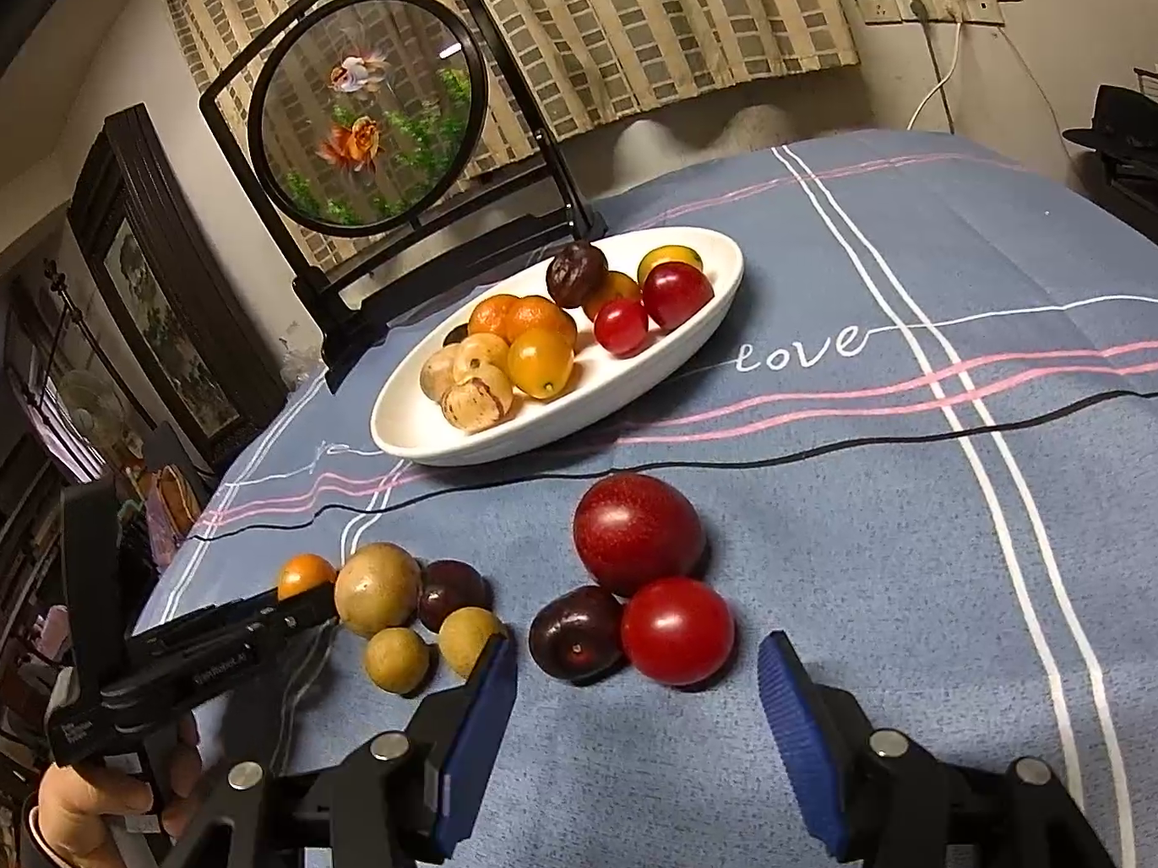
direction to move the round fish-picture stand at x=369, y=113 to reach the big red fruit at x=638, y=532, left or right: right
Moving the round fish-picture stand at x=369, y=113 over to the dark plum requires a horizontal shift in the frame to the right.
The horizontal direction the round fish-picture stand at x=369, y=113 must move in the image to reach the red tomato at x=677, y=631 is right.
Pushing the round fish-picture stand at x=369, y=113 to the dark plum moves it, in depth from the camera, closer
